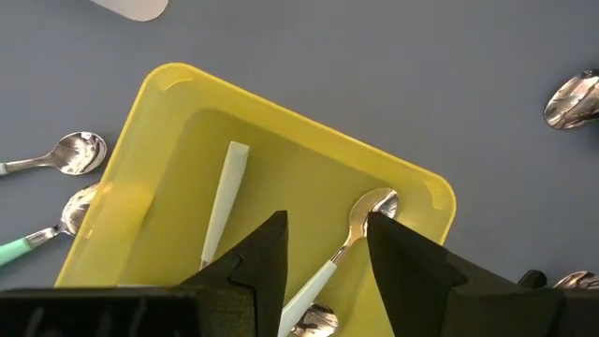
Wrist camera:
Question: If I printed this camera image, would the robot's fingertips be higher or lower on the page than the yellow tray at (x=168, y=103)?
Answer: lower

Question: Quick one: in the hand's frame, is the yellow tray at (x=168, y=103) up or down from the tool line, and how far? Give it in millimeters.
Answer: 32 mm up

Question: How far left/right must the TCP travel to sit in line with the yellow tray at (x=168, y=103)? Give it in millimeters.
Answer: 91 mm to the left

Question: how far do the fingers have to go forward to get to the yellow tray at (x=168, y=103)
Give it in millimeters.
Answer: about 89 mm

